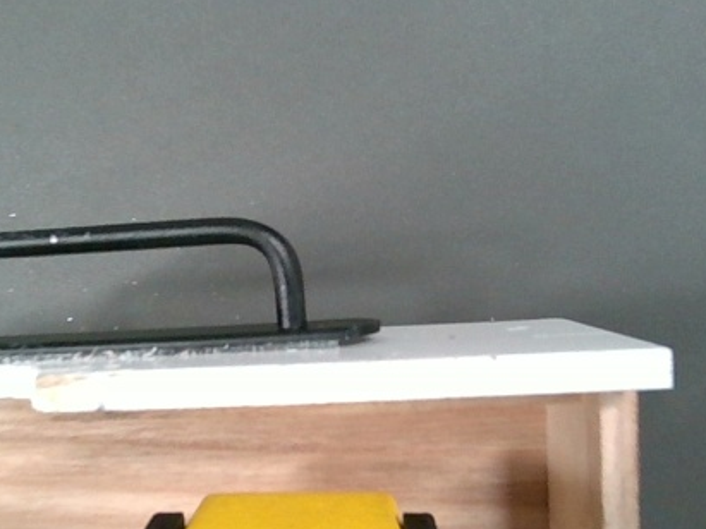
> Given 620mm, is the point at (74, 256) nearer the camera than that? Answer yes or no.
Yes.
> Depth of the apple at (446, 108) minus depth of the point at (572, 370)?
Can't see any apple.
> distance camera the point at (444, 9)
326mm.
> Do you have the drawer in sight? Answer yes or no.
Yes.
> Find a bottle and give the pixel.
Not in frame.
